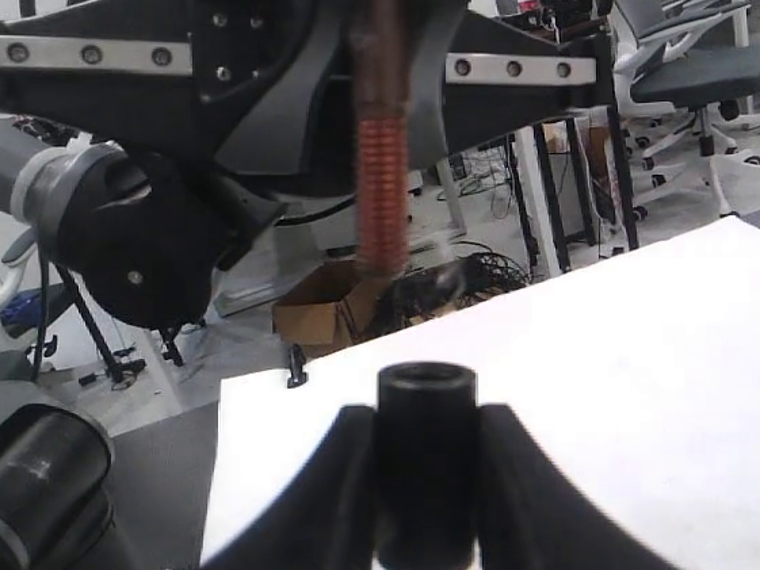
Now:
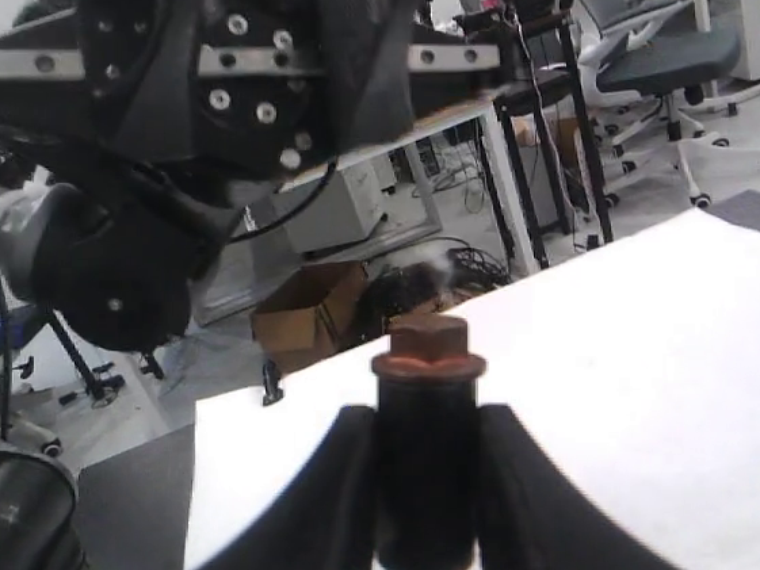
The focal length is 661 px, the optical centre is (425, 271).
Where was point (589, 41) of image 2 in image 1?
[626, 49]
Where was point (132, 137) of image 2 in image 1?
moved
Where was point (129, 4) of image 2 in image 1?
moved
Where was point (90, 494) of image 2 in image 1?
[116, 460]
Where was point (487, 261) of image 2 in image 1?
[510, 267]
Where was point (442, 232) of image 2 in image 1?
[466, 236]
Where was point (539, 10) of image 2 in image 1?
[578, 15]
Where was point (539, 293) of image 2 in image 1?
[568, 292]
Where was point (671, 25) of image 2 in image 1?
[709, 38]
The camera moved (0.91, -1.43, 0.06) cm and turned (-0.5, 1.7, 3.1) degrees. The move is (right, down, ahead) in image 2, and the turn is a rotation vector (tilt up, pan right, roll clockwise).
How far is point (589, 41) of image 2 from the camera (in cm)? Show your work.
Match in image 1: (626, 49)
Lens distortion: small
With the camera's turn undone = (626, 49) rotated by (0.5, -1.7, -3.1) degrees = (593, 34)
Shift in y = 34 − 41 = -7 px, too small to triangulate
Estimated depth ≈ 228.4 cm
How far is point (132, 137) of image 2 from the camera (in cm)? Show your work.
Match in image 1: it moved, so can't triangulate
Estimated depth ≈ 17.2 cm
